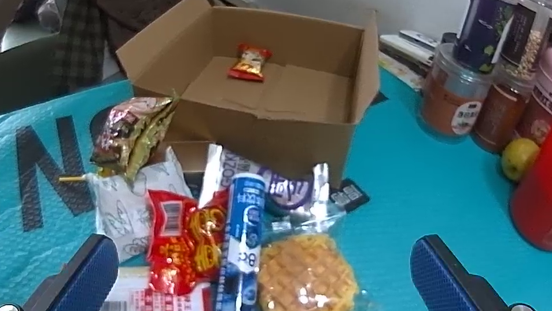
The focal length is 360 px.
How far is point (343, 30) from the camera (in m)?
0.494
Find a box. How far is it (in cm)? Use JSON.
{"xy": [293, 121], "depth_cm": 31.9}
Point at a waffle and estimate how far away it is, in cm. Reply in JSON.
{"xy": [308, 288], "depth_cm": 25.5}
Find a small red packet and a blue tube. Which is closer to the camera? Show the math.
Small red packet: pixel (247, 69), depth ≈ 50.9 cm
Blue tube: pixel (235, 309), depth ≈ 22.8 cm
Compare the depths: 22.8 < 50.9
Closer: blue tube
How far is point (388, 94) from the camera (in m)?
0.516
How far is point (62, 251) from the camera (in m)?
0.289
